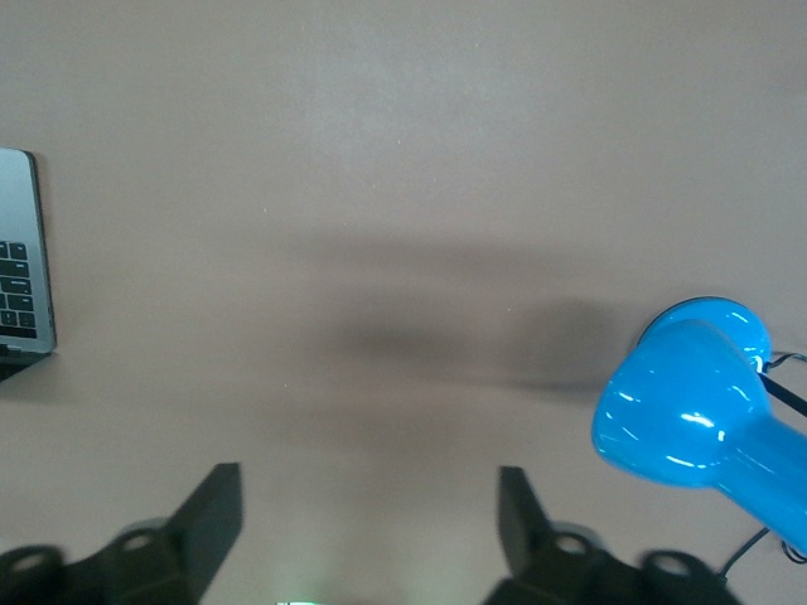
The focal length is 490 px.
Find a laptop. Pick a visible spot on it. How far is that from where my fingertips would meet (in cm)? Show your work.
Where the fingertips would meet: at (374, 482), depth ≈ 16.4 cm
Laptop: at (27, 311), depth ≈ 51.3 cm
Forward = object depth - fingertip depth = 51.3 - 16.4 = 34.9 cm
Right of the fingertips ≈ -39.2 cm
Down from the fingertips ≈ -5.2 cm
Total distance = √(forward² + right² + down²) = √(34.9² + (-39.2)² + (-5.2)²) = 52.7 cm
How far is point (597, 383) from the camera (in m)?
0.531
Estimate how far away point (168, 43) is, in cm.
44.4
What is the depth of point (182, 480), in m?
0.578
